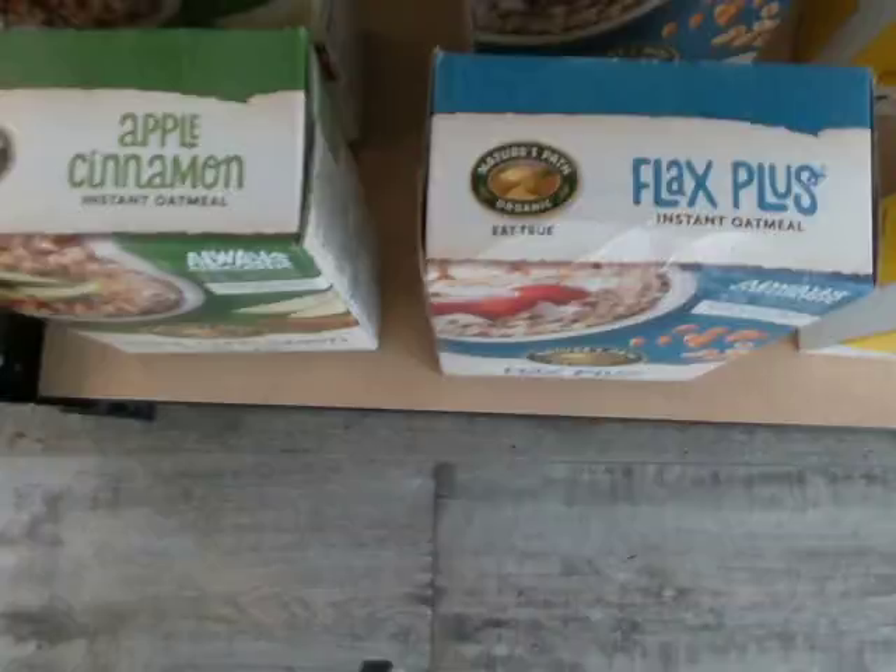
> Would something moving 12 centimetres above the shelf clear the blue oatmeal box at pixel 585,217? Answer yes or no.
No.
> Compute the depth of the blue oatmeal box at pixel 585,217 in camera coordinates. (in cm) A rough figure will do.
23
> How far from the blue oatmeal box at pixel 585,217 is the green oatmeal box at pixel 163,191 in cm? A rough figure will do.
12
